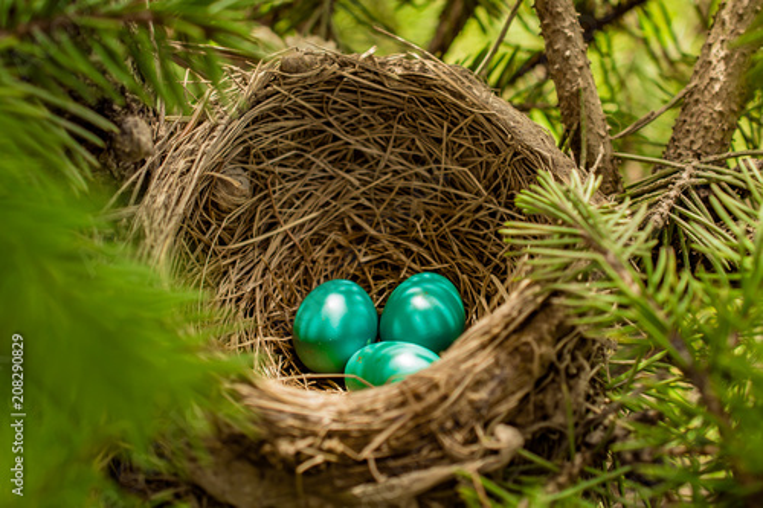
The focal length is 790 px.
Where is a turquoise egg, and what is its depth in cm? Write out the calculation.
Pixel: (386, 363)
Endpoints: (345, 372), (435, 354)
Span in the image = √((435 − 345)² + (372 − 354)²) = 92 px
Physical span ≈ 2.6 cm
Distance from the camera = focal length × physical span / span in the image = 790 × 2.6 / 92 = 22.3 cm
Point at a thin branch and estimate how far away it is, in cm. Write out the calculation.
Pixel: (650, 116)
Endpoints: (612, 138), (687, 92)
Span in the image = √((687 − 612)² + (138 − 92)²) = 88 px
Physical span ≈ 2.5 cm
Distance from the camera = focal length × physical span / span in the image = 790 × 2.5 / 88 = 22.4 cm
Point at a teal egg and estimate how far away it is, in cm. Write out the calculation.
Pixel: (333, 325)
Endpoints: (309, 368), (359, 286)
Span in the image = √((359 − 309)² + (368 − 286)²) = 96 px
Physical span ≈ 3.0 cm
Distance from the camera = focal length × physical span / span in the image = 790 × 3.0 / 96 = 24.7 cm
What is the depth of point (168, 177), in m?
0.21
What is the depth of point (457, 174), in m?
0.25
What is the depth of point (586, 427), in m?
0.17
